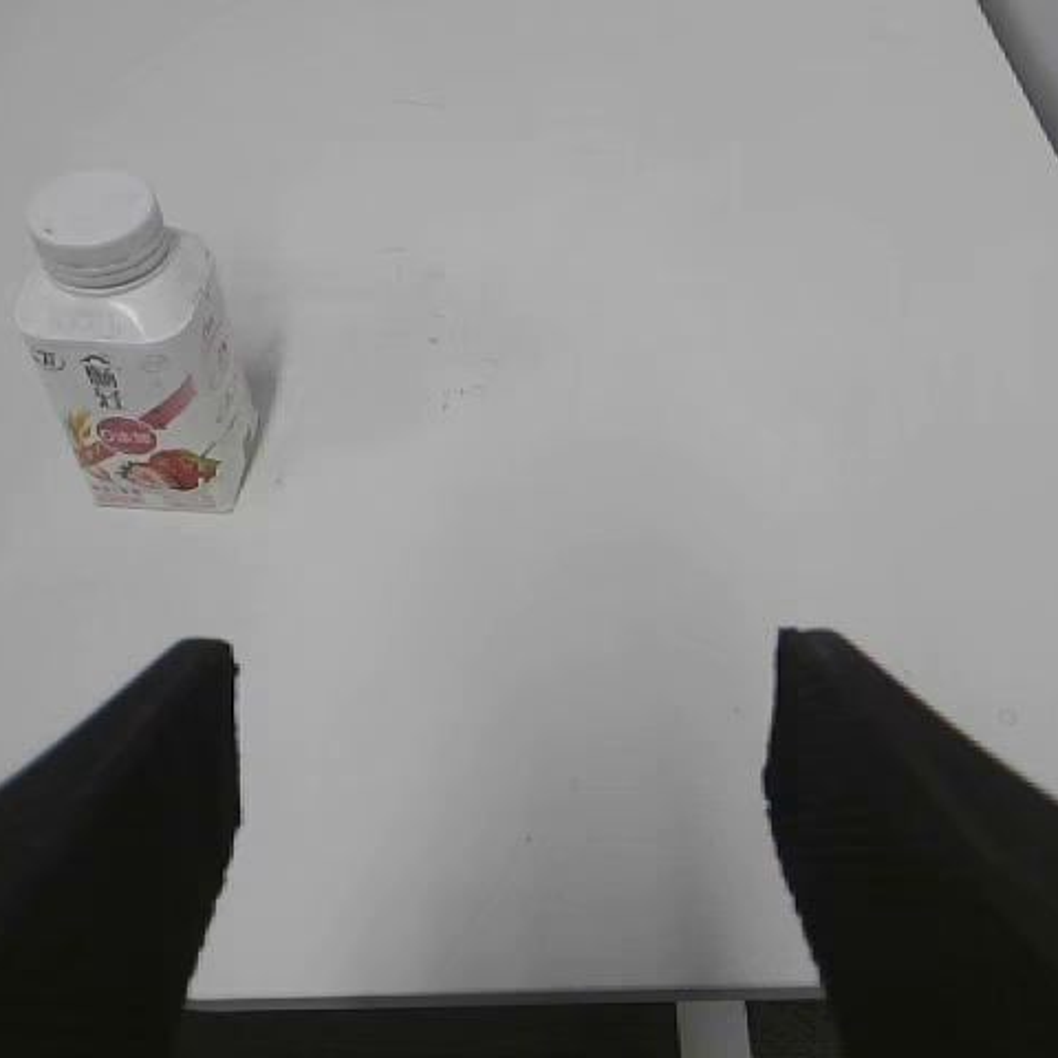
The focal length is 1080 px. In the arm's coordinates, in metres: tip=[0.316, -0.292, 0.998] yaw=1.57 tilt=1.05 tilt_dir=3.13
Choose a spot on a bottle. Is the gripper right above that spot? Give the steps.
Bottle: at (135, 380)
Spot straight below the gripper: (491, 1054)
Gap right in the image ≈ -0.116 m
Gap up in the image ≈ 0.190 m
Image right, in the arm's axes = (cos(yaw), sin(yaw)) = (cos(1.57), sin(1.57)) = (0.001, 1.000)
Image up, in the arm's axes = (-sin(yaw), cos(yaw)) = (-1.000, 0.001)
Move = gap right · image right + gap up · image up = -0.116 · (0.001, 1.000) + 0.190 · (-1.000, 0.001) = (-0.190, -0.116) m
Goal = tip + move = (0.316, -0.292) + (-0.190, -0.116) = (0.126, -0.408) m
Length of the move = √((-0.190)² + (-0.116)²) = 0.223 m
Lined up (within 0.02 m)? 0.223 ≥ 0.02, so no
